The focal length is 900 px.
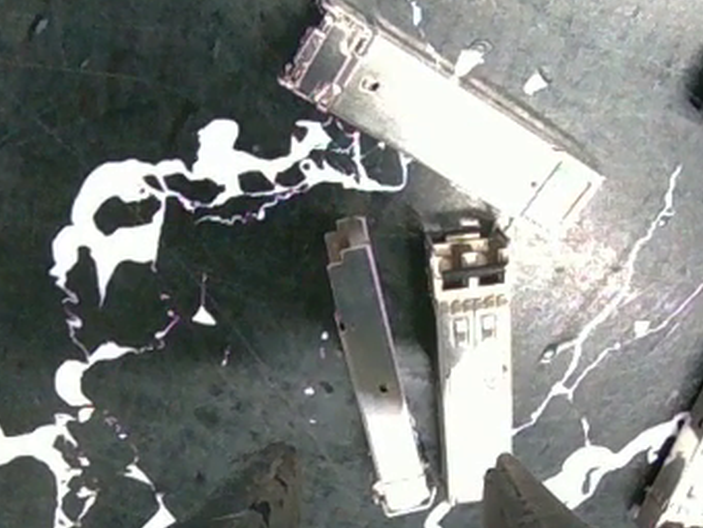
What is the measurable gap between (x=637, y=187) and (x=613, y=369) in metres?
0.038

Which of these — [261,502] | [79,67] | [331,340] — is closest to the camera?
[261,502]

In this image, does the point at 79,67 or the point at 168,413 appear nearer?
the point at 79,67

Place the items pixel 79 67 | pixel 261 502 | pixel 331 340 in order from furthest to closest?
pixel 331 340, pixel 79 67, pixel 261 502

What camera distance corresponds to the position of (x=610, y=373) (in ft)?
0.571

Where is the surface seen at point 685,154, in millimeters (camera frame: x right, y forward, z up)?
(58, 156, 19)

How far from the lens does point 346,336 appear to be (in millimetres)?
164

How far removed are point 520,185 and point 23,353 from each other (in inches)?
3.68

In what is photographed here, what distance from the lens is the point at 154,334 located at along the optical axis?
16.5 centimetres

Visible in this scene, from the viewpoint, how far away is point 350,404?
17.4 centimetres

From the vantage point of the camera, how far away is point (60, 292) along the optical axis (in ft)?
0.526

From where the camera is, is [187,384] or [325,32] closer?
[325,32]

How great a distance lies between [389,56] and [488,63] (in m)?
0.020

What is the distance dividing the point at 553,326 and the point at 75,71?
9.4 cm

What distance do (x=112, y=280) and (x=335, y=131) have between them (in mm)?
47

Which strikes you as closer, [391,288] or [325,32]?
[325,32]

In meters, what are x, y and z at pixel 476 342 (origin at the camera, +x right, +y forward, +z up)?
(0.022, 0.158, -0.014)

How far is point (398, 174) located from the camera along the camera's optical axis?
15.5 cm

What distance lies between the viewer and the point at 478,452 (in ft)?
0.559

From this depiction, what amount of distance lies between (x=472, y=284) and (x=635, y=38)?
0.048 metres

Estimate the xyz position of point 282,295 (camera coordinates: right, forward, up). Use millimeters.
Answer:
(-12, 163, -6)

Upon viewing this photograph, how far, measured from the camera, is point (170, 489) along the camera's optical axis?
0.180m

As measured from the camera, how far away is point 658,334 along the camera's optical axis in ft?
0.560
